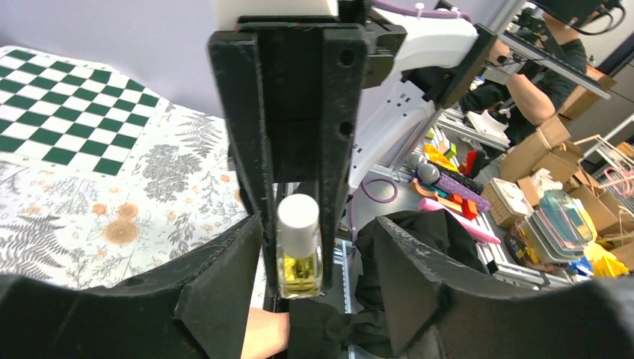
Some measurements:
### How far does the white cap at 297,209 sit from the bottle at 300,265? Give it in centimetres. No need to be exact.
About 3 cm apart.

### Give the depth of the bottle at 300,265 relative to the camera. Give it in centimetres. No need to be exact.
Roughly 14 cm from the viewpoint.

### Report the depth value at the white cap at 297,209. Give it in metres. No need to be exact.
It's 0.12 m away.

